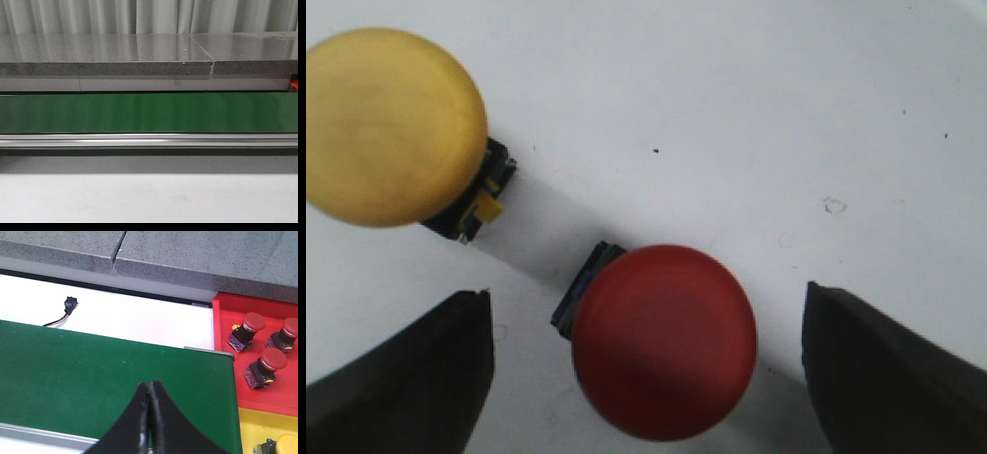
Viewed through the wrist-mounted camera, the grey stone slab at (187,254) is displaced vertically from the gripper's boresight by 0.065 meters up.
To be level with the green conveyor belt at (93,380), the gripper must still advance 0.172 meters.
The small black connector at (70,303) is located 0.404 meters from the end effector's fingertips.
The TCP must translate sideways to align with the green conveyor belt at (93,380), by 0.077 meters to the left.
